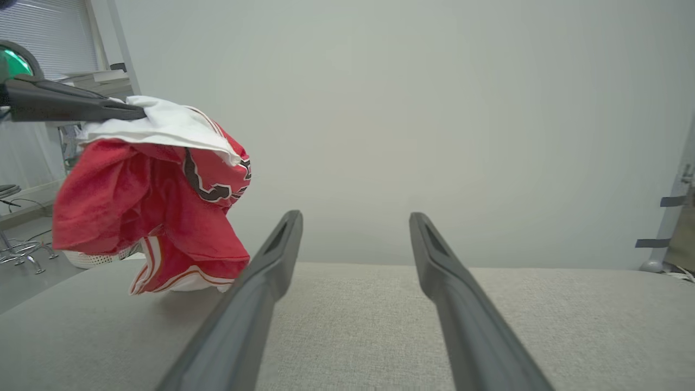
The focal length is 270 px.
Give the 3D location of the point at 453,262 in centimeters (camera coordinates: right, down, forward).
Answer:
(3.3, 2.1, 8.2)

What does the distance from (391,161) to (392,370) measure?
0.420 meters

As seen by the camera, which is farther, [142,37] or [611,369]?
[142,37]

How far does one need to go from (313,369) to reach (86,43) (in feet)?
13.260

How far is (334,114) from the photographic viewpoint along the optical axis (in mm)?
583

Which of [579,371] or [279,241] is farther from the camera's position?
[579,371]

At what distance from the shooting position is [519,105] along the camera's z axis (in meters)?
0.491

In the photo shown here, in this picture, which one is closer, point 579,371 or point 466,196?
point 579,371

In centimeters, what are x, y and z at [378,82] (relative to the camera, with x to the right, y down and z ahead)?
(6.6, -22.6, 53.7)

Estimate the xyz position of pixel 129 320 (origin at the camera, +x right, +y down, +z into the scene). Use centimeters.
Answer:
(-29.7, 17.2, 35.3)

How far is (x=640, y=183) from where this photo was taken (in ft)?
1.609

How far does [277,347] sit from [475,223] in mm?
490

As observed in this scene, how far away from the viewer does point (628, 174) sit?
0.490 m

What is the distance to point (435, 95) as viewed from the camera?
52.0 centimetres

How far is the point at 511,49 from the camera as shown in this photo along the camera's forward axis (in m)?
0.461

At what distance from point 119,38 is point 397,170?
745mm

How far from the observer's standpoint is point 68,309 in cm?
39.7

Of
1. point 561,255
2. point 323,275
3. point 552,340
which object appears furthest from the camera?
point 561,255

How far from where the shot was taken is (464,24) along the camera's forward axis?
0.464 meters

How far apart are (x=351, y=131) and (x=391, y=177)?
0.451ft

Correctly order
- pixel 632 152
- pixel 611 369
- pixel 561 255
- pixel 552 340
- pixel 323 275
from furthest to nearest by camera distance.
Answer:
1. pixel 561 255
2. pixel 632 152
3. pixel 323 275
4. pixel 552 340
5. pixel 611 369

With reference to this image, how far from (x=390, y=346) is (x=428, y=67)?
0.476 m

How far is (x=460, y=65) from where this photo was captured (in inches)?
19.31
